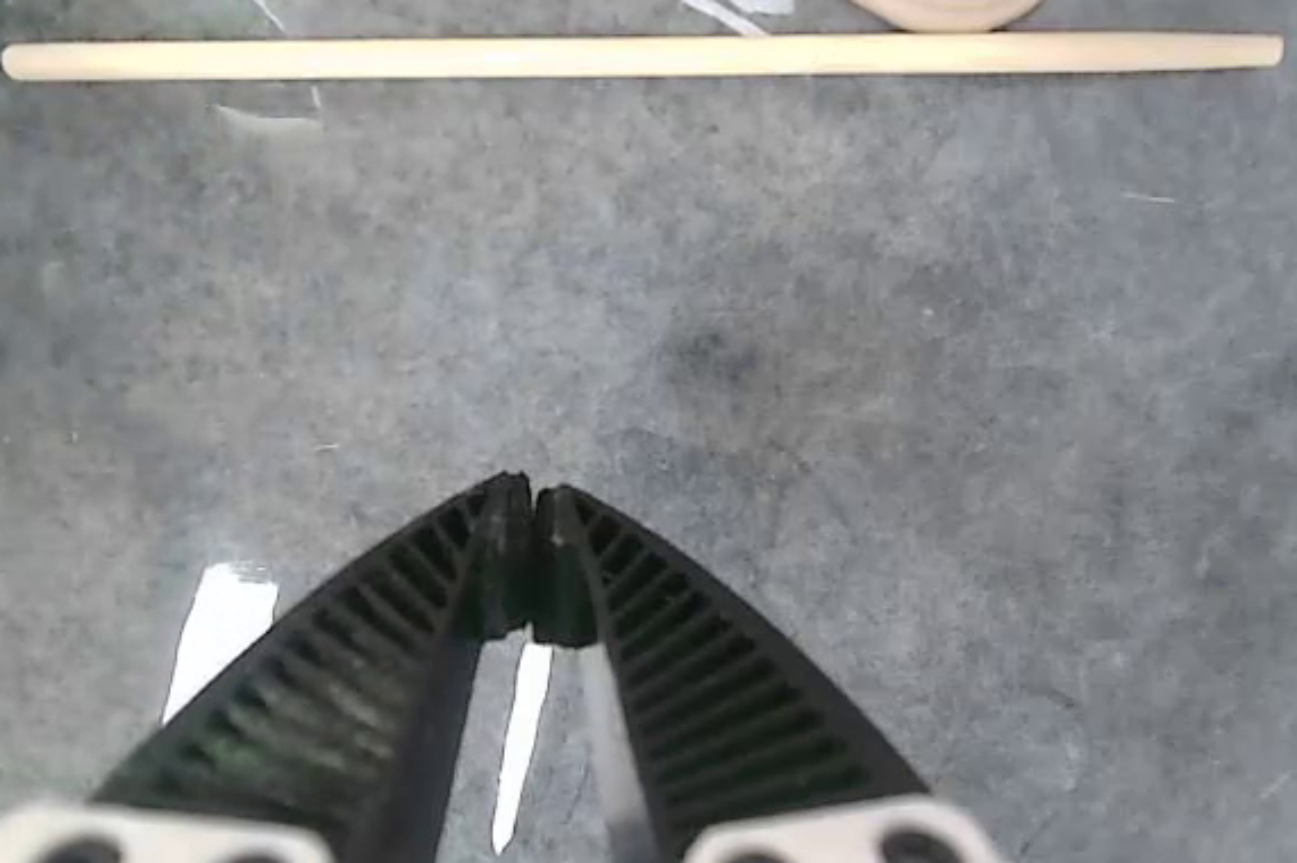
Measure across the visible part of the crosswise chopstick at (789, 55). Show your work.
True size ≈ 19.9 cm
Edge pixels: (1, 63), (1282, 51)
Apparent size = √((1282 − 1)² + (63 − 51)²) = 1281 px
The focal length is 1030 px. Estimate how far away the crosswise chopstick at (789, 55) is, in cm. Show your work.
Depth = focal length × true size ÷ apparent size = 1030 × 19.9 ÷ 1281 = 16.0 cm
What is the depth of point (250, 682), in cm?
9.0
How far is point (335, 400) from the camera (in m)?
0.17
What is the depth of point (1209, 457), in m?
0.15
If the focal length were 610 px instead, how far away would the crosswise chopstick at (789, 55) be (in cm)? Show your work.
Depth = focal length × true size ÷ apparent size = 610 × 19.9 ÷ 1281 = 9.5 cm
